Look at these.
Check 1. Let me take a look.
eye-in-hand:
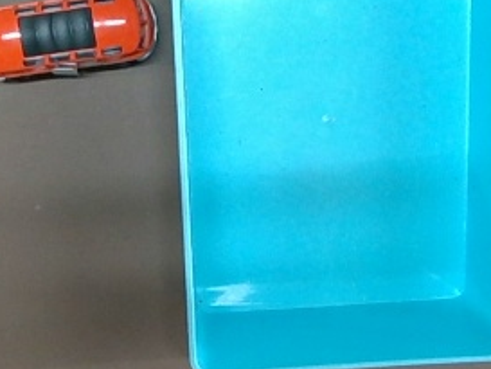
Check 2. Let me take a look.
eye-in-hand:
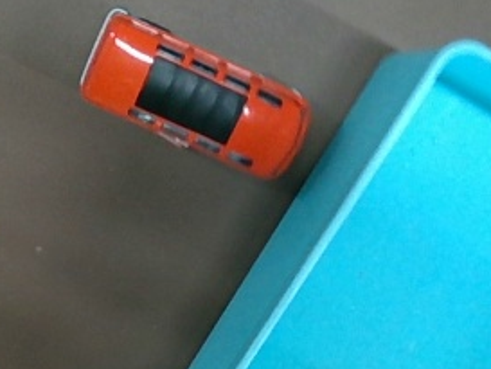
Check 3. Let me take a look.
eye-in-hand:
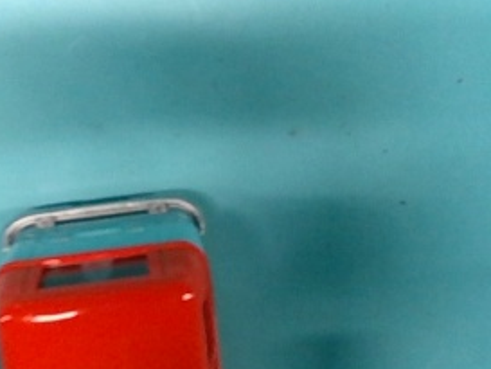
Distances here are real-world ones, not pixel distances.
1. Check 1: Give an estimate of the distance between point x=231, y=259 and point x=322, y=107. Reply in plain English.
The direct distance between point x=231, y=259 and point x=322, y=107 works out to 13.8 centimeters.
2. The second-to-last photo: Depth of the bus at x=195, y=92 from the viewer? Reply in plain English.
The photo places the bus at x=195, y=92 at a depth of 34.2 centimeters.
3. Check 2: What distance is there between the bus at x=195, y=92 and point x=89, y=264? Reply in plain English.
The bus at x=195, y=92 and point x=89, y=264 are 13.5 centimeters apart.
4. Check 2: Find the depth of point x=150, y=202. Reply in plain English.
The depth of point x=150, y=202 is 40.6 centimeters.
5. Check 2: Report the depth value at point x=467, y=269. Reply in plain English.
Measured from the camera, point x=467, y=269 is 43.3 centimeters away.
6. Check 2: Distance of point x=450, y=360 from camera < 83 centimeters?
Yes.
